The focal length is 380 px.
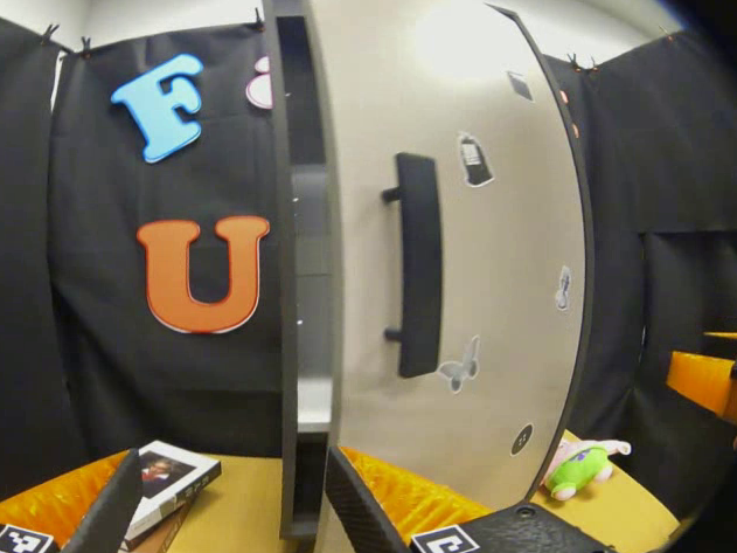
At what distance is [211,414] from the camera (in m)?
0.75

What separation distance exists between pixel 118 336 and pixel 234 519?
0.54 metres

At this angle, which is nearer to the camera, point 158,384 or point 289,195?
point 289,195

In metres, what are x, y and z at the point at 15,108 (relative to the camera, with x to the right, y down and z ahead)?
(-0.762, -0.485, 0.489)

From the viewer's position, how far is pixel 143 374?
2.348 feet

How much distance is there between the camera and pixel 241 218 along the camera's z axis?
0.78 m

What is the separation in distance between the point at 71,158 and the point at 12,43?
0.43 m

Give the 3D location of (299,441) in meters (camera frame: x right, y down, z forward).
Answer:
(-0.064, 0.203, 0.365)

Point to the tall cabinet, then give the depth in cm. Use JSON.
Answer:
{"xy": [285, 218], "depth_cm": 34.4}

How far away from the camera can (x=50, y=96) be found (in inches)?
23.25

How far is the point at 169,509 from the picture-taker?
1.330ft

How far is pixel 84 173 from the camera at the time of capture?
0.69 metres

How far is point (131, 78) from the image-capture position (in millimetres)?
720

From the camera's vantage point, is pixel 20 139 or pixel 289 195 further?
pixel 20 139

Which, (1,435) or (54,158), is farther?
(54,158)

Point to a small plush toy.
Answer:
(579, 465)

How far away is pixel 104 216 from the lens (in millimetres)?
707

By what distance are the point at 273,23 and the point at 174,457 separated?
0.78 meters

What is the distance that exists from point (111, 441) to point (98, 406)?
119mm

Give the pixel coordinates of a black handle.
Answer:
(418,264)
